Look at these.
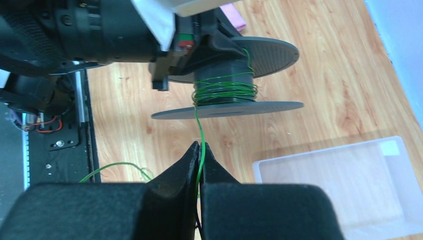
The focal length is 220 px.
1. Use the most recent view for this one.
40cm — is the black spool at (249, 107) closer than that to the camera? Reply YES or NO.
YES.
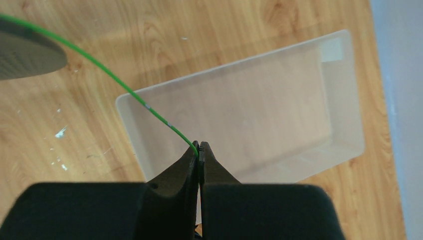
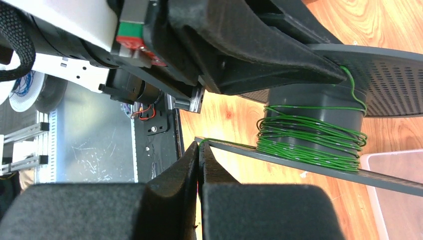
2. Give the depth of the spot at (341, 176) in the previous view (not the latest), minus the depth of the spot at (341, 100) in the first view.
-11.5cm.
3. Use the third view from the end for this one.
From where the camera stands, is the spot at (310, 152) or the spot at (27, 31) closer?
The spot at (27, 31).
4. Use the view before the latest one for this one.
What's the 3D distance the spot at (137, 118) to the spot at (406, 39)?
Around 40.2cm.
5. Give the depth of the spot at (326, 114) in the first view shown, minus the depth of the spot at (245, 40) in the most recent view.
40.1cm.
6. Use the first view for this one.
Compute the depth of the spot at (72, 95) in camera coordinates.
Around 46.6cm.
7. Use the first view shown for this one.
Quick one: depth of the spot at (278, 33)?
Around 52.0cm.
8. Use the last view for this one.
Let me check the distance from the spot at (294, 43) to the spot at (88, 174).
Around 65.5cm.
